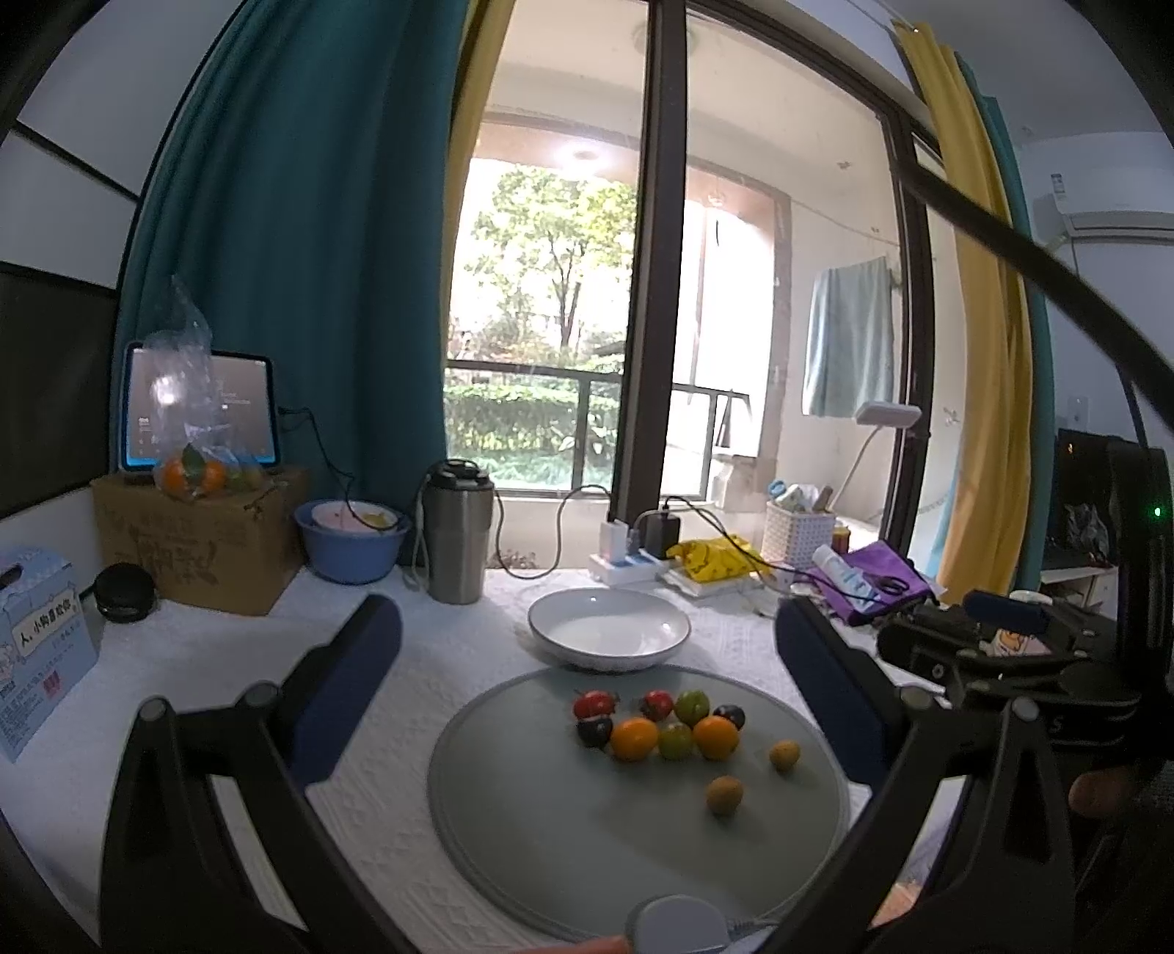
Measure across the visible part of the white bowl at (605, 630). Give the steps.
Real size ≈ 17.2 cm
Edge pixels: (532, 630), (690, 630)
Size in pixels = 690 - 532 = 158 px
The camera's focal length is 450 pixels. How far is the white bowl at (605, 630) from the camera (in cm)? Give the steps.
Depth = focal length * real size / size in pixels = 450 * 17.2 / 158 = 49.0 cm
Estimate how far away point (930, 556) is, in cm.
109.9
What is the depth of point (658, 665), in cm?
43.3
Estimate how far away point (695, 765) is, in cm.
28.3
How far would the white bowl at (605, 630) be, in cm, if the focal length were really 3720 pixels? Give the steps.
Depth = focal length * real size / size in pixels = 3720 * 17.2 / 158 = 405.0 cm
